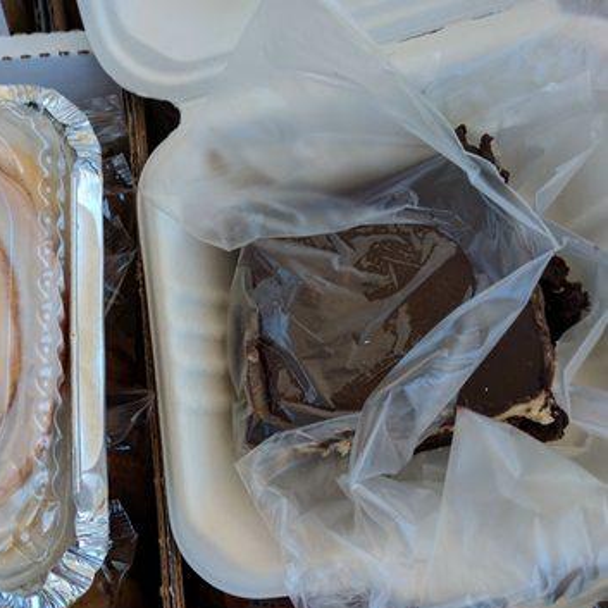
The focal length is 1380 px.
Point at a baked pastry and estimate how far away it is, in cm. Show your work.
Position in the image: (378, 322)
Opposite edges: (240, 316), (577, 319)
Size in pixels = √((577 - 240)² + (319 - 316)²) = 337 px
Physical size ≈ 9.0 cm
Distance from the camera = focal length × physical size / size in pixels = 1380 × 9.0 / 337 = 36.9 cm
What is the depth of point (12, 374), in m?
0.346
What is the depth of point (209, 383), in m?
0.381
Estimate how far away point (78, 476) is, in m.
0.350
